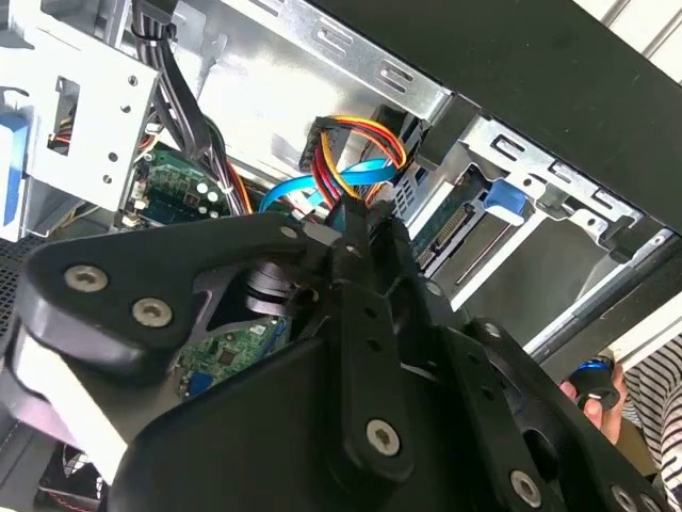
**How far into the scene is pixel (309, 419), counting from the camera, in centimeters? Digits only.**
7

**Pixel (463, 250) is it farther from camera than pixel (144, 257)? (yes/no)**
yes

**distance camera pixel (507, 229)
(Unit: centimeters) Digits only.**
18

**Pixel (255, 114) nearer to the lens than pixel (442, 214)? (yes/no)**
no

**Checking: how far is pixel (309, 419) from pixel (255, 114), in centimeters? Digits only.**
28

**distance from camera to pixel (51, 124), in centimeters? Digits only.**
15

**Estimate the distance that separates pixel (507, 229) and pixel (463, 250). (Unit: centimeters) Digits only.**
2

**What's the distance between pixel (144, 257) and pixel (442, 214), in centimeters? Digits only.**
14

